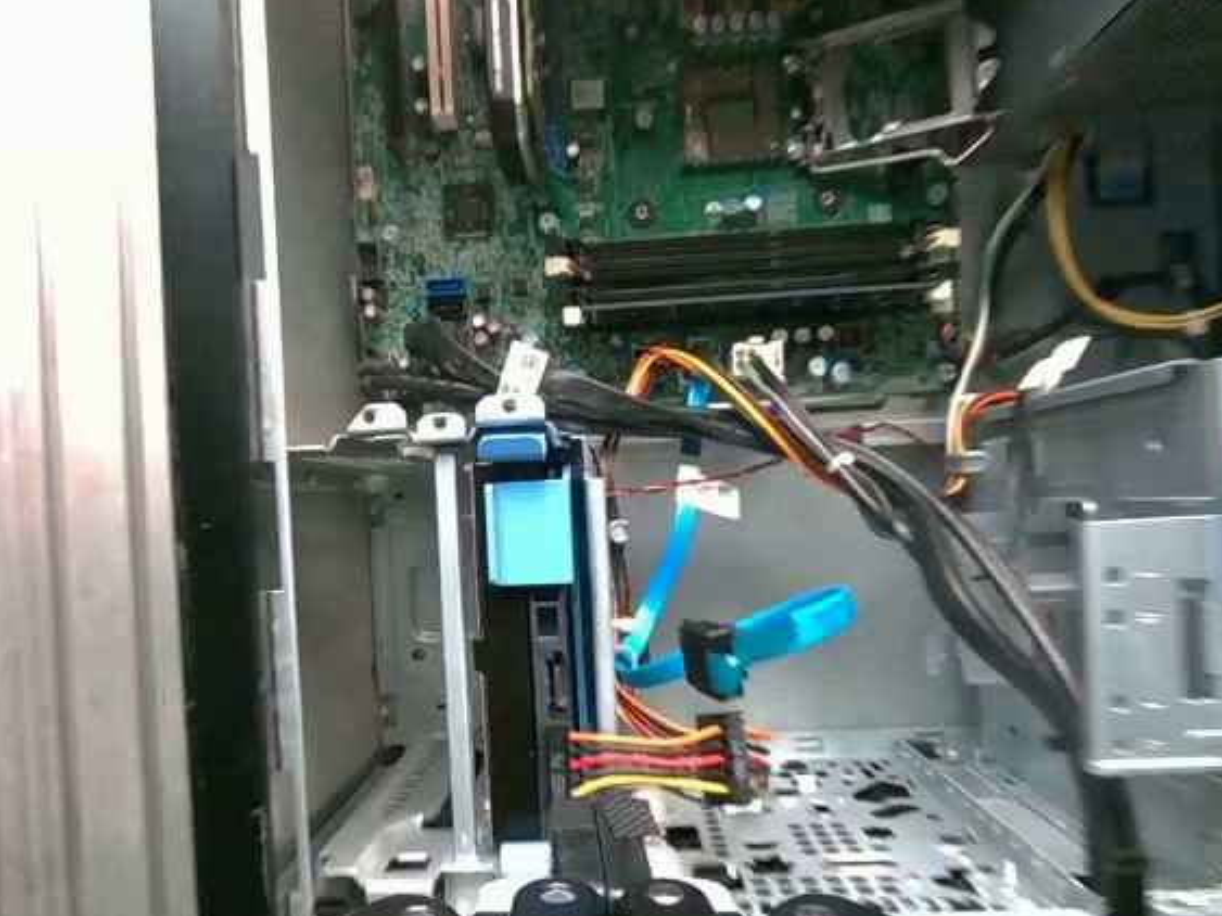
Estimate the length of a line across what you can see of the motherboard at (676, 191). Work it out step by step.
Actual size ≈ 24.3 cm
Opposite edges: (354, 191), (953, 191)
Size in the image = 953 - 354 = 599 px
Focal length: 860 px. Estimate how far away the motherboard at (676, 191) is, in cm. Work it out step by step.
Distance = focal length · actual size / size in the image = 860 · 24.3 / 599 = 34.9 cm
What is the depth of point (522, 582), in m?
0.22
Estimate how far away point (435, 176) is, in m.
0.36
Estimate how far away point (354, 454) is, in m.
0.25
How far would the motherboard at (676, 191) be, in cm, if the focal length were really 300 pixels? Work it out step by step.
Distance = focal length · actual size / size in the image = 300 · 24.3 / 599 = 12.2 cm
